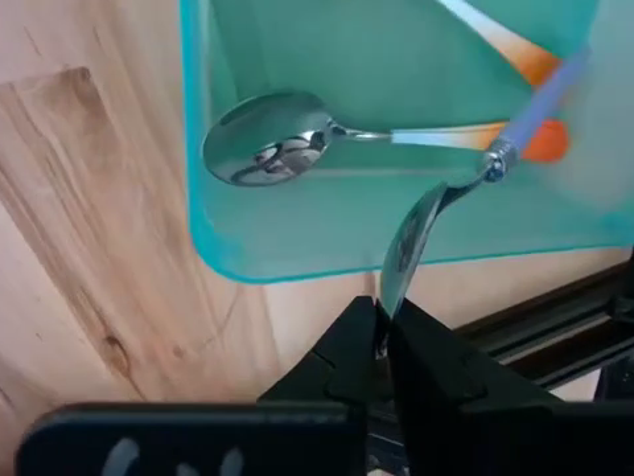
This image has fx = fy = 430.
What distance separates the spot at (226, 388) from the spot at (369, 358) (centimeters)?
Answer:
16.6
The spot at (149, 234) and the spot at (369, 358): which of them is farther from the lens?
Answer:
spot at (149, 234)
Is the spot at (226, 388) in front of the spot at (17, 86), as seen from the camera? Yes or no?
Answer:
No.
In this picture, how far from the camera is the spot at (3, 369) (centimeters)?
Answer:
17.9
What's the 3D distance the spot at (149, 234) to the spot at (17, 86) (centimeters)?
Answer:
6.2
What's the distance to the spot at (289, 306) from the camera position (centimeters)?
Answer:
20.4
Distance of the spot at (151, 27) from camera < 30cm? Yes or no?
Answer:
Yes.
